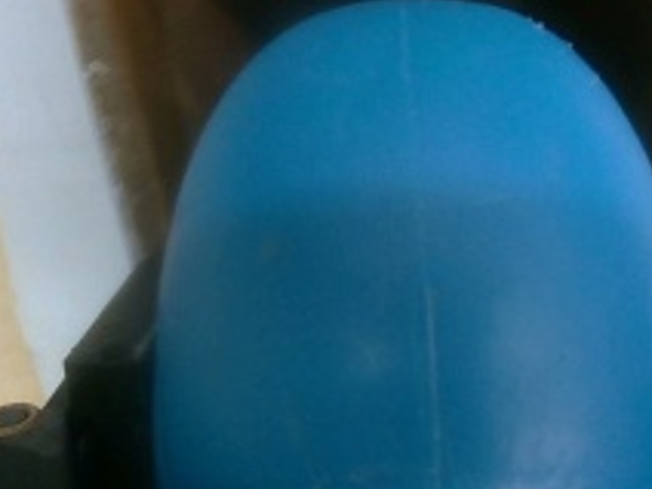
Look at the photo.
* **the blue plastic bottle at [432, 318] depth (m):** 0.065
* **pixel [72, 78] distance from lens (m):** 0.261
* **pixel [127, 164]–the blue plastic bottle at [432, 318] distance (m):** 0.044
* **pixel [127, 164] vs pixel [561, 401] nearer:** pixel [561, 401]
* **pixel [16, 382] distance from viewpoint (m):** 0.322
